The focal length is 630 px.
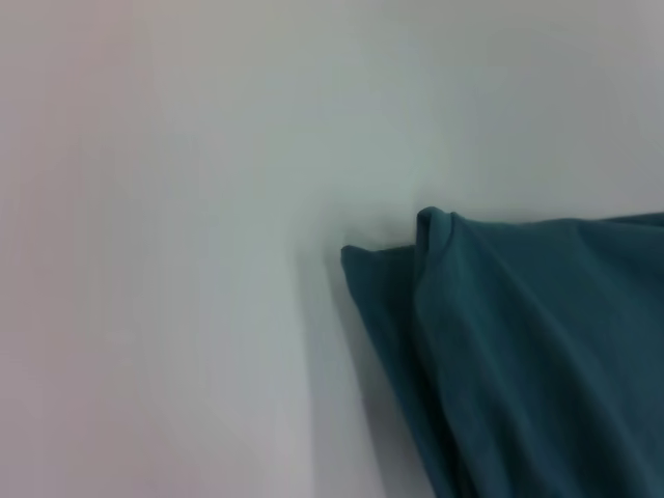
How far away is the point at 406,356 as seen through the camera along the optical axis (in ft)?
0.767

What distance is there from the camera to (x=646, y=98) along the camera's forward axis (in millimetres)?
306

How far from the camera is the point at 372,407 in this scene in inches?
8.96

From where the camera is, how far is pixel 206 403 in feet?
0.712

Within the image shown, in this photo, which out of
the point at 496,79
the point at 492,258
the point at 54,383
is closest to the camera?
the point at 54,383

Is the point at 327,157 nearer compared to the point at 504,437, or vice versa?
the point at 504,437

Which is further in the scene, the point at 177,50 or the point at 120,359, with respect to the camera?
the point at 177,50

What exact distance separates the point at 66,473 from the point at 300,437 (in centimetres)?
7.5

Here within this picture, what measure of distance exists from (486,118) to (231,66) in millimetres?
113

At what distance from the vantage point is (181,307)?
0.742 ft

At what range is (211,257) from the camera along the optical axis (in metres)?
0.234

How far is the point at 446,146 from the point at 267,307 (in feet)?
0.350

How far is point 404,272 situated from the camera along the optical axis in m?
0.245

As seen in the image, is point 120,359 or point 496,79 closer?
point 120,359

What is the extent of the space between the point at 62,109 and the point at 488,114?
177 millimetres

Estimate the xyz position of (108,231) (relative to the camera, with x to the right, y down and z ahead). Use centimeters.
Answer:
(-7.9, -0.8, 23.0)

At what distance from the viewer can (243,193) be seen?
0.245 m

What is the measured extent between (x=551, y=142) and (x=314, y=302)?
0.441 ft

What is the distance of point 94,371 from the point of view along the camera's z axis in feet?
0.699

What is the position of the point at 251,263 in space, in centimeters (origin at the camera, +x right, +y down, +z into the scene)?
(-2.8, 0.4, 23.6)

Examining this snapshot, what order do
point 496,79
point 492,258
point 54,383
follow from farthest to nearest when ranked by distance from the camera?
point 496,79 → point 492,258 → point 54,383

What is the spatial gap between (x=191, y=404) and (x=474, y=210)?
13.7 centimetres

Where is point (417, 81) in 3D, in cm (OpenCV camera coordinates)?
(4.1, -7.6, 28.1)
